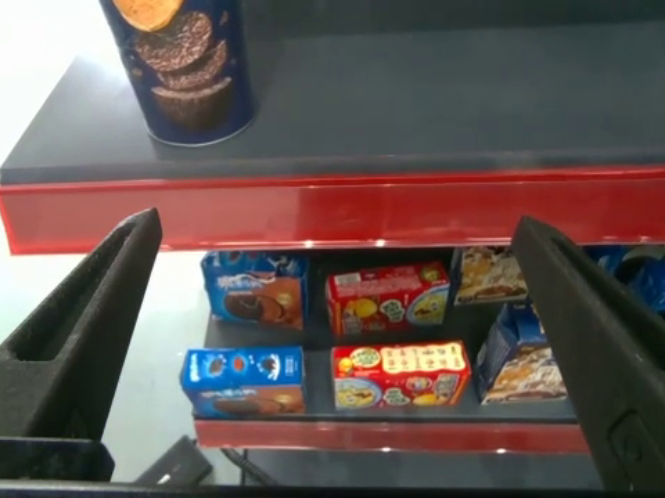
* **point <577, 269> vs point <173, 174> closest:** Point <577, 269>
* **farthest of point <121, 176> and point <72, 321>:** Point <121, 176>
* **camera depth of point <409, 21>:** 32.7 centimeters
